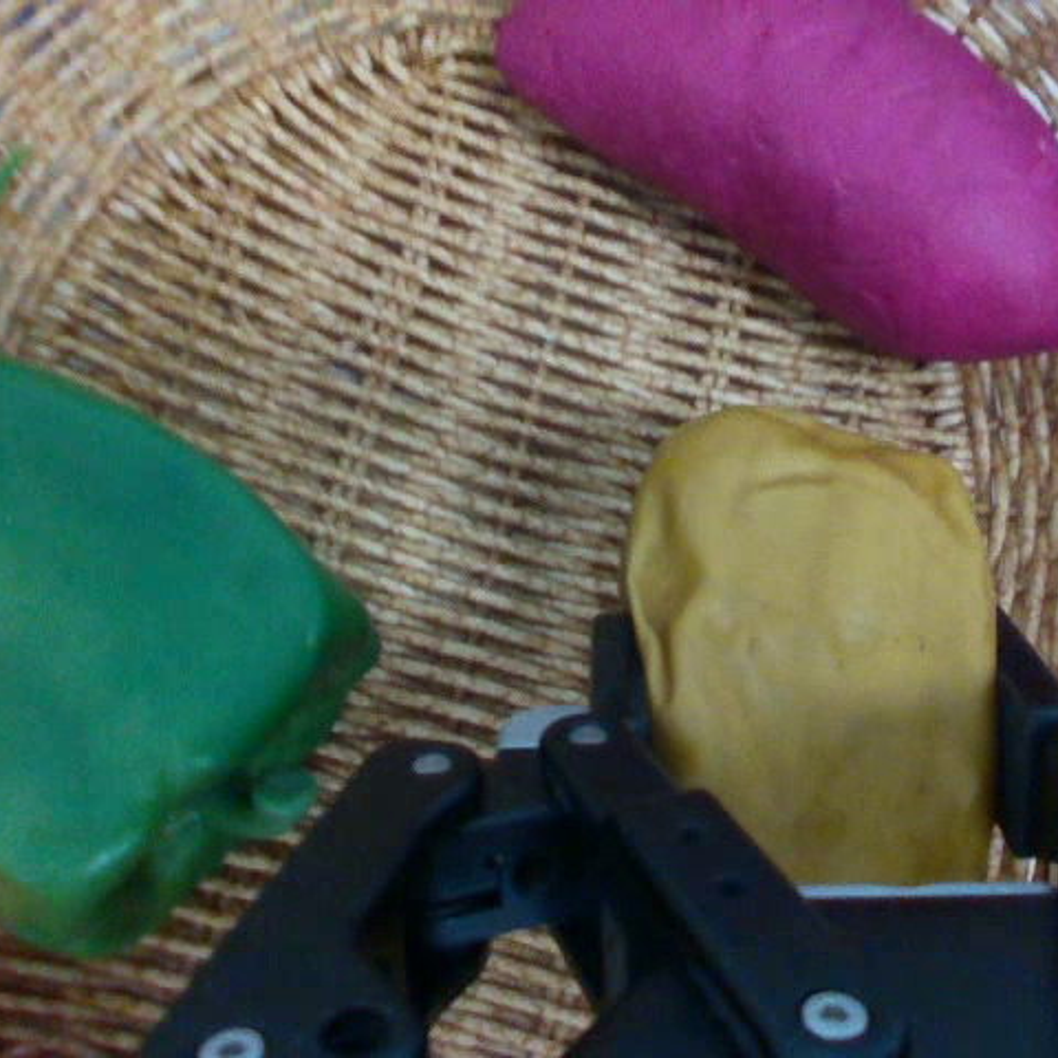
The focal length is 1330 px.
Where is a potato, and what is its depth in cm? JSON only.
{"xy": [816, 638], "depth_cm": 16.8}
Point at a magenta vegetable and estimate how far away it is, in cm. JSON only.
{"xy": [816, 157], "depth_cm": 21.9}
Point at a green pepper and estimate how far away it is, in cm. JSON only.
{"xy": [76, 638], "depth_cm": 17.1}
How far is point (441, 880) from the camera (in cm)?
13.7
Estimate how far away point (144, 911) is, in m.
0.19
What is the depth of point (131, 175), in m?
0.25
